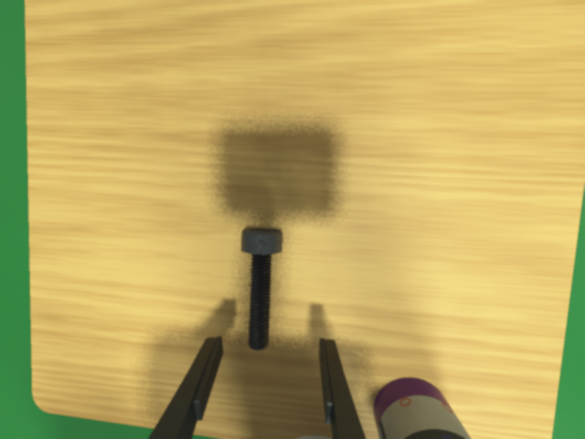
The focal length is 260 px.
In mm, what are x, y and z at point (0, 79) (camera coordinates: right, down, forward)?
(-191, -92, 173)

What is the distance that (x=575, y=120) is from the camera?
137 millimetres

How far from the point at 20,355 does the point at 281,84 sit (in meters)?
0.254

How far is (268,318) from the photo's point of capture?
0.487ft

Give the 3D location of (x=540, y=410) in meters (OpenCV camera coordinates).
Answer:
(0.139, 0.107, 0.148)

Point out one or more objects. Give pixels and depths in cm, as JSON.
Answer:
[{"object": "bolt", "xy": [260, 280], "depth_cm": 14.3}]

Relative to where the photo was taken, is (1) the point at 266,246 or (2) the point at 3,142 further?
(2) the point at 3,142

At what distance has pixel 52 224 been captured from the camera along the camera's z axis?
0.566 ft

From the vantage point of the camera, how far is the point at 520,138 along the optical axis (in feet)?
0.459

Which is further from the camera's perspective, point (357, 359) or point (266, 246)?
point (357, 359)

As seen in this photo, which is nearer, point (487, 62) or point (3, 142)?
point (487, 62)

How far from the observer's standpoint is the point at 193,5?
154 mm

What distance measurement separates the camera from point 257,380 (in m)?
0.165

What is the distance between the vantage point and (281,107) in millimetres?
152

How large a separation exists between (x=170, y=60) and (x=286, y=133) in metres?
0.083

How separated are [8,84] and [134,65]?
0.299 ft

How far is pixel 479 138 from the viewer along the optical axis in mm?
142

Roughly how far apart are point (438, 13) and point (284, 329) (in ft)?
0.642
